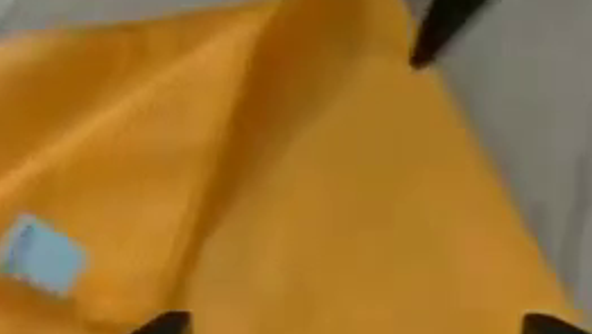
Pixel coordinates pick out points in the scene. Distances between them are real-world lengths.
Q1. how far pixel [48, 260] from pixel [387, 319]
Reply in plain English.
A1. The vector from pixel [48, 260] to pixel [387, 319] has a length of 10.2 centimeters.

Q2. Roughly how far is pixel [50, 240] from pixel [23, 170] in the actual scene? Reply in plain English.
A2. The straight-line distance between pixel [50, 240] and pixel [23, 170] is 2.7 centimeters.

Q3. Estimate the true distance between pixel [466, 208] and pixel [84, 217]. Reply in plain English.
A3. distance from pixel [466, 208] to pixel [84, 217] is roughly 12.1 centimeters

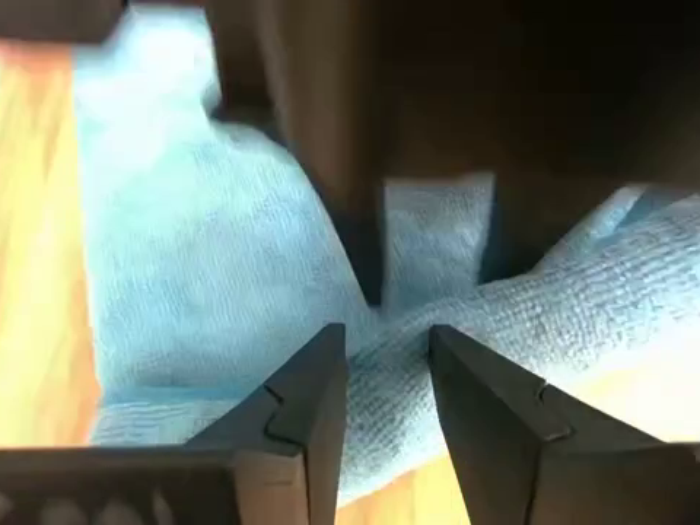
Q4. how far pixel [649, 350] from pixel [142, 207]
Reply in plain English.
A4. The vector from pixel [649, 350] to pixel [142, 207] has a length of 15.4 centimeters.

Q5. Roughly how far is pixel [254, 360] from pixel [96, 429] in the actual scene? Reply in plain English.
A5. The straight-line distance between pixel [254, 360] and pixel [96, 429] is 4.2 centimeters.

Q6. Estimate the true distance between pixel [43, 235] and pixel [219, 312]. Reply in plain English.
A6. distance from pixel [43, 235] to pixel [219, 312] is roughly 7.2 centimeters

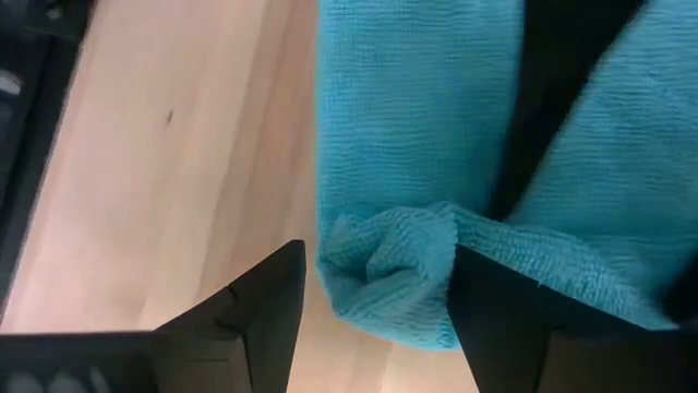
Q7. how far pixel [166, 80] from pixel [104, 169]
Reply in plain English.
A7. The vector from pixel [166, 80] to pixel [104, 169] has a length of 4.0 centimeters.

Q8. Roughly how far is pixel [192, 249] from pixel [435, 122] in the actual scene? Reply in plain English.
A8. The straight-line distance between pixel [192, 249] and pixel [435, 122] is 9.3 centimeters.

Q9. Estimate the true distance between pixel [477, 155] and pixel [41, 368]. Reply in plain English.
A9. distance from pixel [477, 155] to pixel [41, 368] is roughly 11.0 centimeters

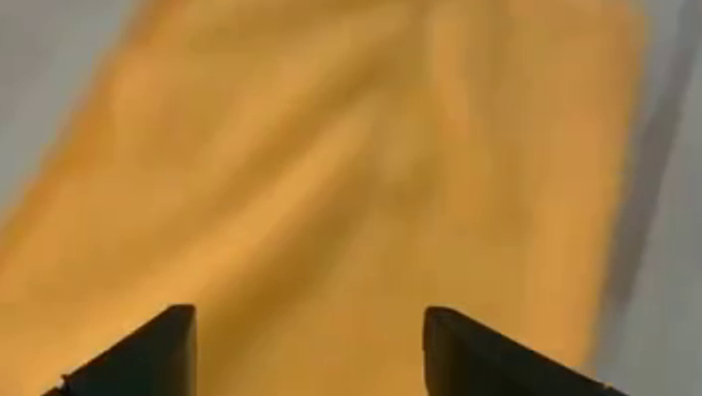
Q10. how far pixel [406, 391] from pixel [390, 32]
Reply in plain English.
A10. The vector from pixel [406, 391] to pixel [390, 32] has a length of 13.2 centimeters.

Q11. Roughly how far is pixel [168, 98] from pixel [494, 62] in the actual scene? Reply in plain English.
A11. The straight-line distance between pixel [168, 98] and pixel [494, 62] is 12.7 centimeters.

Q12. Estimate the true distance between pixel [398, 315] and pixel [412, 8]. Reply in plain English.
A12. distance from pixel [398, 315] to pixel [412, 8] is roughly 12.3 centimeters

